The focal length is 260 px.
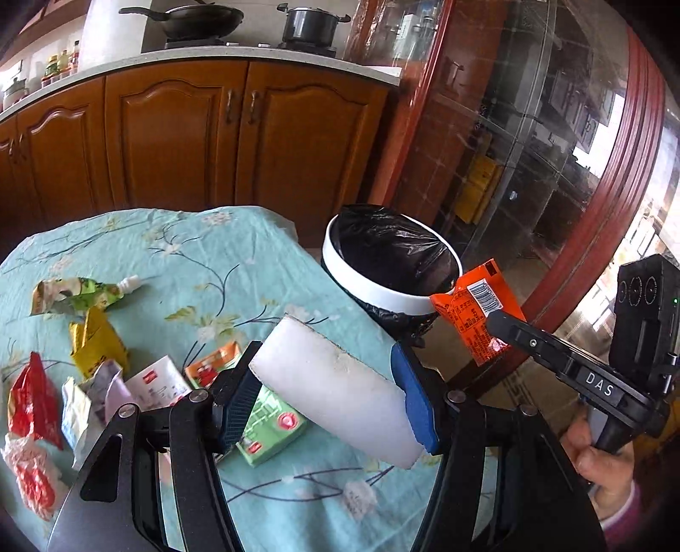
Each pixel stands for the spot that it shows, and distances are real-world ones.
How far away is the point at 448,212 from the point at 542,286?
2.977 feet

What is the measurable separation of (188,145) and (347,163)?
0.539 metres

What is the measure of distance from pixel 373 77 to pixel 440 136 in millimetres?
286

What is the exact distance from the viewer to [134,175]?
0.636 m

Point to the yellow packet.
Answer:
(96, 340)

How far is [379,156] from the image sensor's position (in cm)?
89.5

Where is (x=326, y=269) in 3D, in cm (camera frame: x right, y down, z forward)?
(-0.1, -1.2, 33.9)

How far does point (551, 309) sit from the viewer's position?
13.61 inches

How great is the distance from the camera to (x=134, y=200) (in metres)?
0.694

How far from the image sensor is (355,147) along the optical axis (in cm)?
82.2

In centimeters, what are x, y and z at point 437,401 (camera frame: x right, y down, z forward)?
(3.7, 4.1, 7.5)

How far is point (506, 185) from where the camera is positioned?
92.8 centimetres

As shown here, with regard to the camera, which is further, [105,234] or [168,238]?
[105,234]

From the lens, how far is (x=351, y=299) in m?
0.301

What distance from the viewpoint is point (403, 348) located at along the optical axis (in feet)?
0.353

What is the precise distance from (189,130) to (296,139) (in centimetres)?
34.3

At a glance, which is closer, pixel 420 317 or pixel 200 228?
pixel 420 317

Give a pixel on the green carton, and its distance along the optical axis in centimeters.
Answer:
(272, 418), 15.5 centimeters

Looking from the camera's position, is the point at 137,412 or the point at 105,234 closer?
the point at 137,412

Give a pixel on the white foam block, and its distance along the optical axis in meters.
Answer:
(336, 382), 0.085 meters

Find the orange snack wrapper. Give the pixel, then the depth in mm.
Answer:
(476, 312), 157 mm
